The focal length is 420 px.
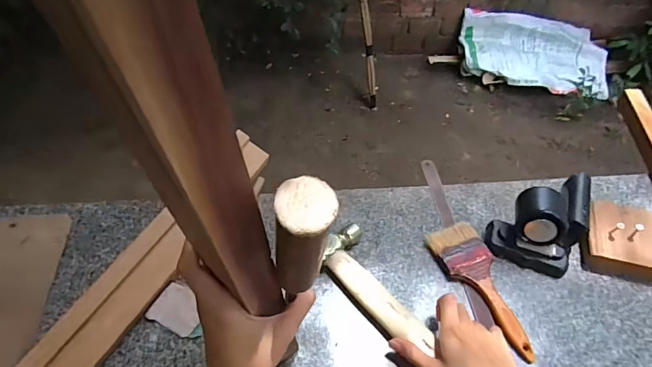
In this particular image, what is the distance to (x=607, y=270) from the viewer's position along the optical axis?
21.51 inches

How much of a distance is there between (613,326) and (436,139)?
1.623 metres

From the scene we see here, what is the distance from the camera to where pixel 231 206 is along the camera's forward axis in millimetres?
216

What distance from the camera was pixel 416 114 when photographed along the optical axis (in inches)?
85.39

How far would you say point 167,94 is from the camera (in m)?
0.146

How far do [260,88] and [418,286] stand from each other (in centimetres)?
193.5

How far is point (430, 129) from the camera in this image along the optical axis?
6.906 feet

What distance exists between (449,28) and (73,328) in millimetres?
2306

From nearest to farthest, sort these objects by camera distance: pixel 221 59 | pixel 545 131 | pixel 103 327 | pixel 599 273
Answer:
pixel 103 327, pixel 599 273, pixel 545 131, pixel 221 59

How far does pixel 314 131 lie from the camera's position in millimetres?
2097

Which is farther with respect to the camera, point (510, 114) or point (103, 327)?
point (510, 114)

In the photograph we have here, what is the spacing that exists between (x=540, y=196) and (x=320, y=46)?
2007 millimetres

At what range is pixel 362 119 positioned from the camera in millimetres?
2166

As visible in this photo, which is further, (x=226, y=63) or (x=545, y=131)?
(x=226, y=63)

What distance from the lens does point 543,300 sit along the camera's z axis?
531 mm

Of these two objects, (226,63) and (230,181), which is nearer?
(230,181)

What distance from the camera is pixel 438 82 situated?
230.0cm

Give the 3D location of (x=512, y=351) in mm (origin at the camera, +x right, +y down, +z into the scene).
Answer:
(219, 198, 489)

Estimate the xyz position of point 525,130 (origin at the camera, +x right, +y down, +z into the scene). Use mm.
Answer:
(990, -263, 2067)

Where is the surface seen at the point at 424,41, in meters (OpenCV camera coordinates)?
(0.554, -0.795, 2.331)

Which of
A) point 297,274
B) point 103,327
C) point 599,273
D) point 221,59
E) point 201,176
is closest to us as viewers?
point 201,176

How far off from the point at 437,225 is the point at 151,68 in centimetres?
51.9
